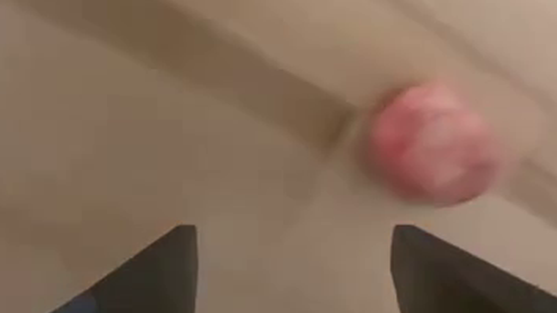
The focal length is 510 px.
hey which is further back, the spot at pixel (123, 291) or the spot at pixel (386, 217)
Answer: The spot at pixel (386, 217).
What's the distance to the spot at pixel (554, 241) from the camera position?
Answer: About 6.1 inches.
how far away is the spot at pixel (504, 117) from the camera in this shot
Answer: About 5.5 inches.
At what distance from the camera does the spot at pixel (206, 68) appear?
Answer: About 4.5 inches.
So how far away from us is the spot at pixel (250, 51) in this picture?
Answer: About 4.6 inches.
Check: the spot at pixel (115, 128) nearer than 10 inches to camera? Write 1 for yes and 0 for no.
Answer: 1
